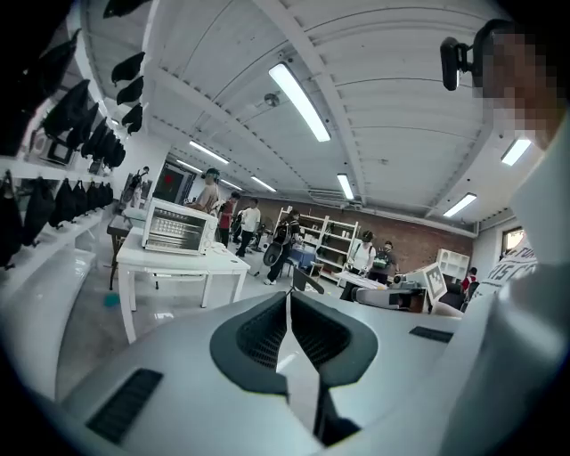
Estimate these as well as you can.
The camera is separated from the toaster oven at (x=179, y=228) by 0.7 m.
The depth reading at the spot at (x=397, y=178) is 2.3 m.
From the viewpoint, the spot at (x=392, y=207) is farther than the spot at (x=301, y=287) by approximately 1.9 m.
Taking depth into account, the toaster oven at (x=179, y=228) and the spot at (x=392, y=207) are 4.9 m apart.
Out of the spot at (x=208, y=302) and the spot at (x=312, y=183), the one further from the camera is the spot at (x=312, y=183).
